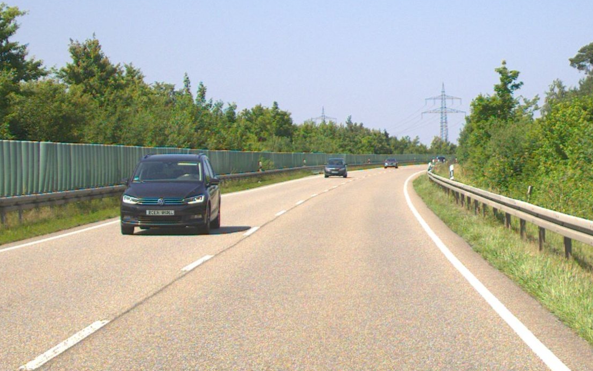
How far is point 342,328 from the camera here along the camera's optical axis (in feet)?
54.0

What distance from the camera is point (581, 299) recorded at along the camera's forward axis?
60.3 feet

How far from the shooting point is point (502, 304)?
1907cm

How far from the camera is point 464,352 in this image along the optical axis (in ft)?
47.5

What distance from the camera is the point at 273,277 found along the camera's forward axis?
23.7 meters

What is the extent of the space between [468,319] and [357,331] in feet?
5.78

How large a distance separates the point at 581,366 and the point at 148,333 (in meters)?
4.12

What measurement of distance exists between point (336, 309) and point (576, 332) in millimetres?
3267

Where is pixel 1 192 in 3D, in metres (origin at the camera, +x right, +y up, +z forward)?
(-6.05, -0.14, 38.27)

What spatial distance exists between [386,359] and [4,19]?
43.9m

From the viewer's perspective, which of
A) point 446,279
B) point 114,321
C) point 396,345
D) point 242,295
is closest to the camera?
point 396,345

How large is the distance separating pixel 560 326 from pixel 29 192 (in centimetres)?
2581

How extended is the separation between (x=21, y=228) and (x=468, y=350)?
22.4m

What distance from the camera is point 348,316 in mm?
17789

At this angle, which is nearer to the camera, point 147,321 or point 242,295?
point 147,321

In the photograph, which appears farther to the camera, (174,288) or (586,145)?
(586,145)

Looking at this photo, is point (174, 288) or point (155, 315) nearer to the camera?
point (155, 315)

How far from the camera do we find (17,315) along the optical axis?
17.8 meters

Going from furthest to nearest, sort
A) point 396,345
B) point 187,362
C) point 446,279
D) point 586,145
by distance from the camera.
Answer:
point 586,145 → point 446,279 → point 396,345 → point 187,362

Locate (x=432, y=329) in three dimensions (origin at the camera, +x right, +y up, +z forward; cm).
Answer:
(122, -128, 1644)

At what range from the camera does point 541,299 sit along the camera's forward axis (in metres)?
19.6

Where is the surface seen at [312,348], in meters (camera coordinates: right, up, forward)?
(0.12, -1.29, 14.70)

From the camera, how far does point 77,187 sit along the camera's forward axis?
47202 mm
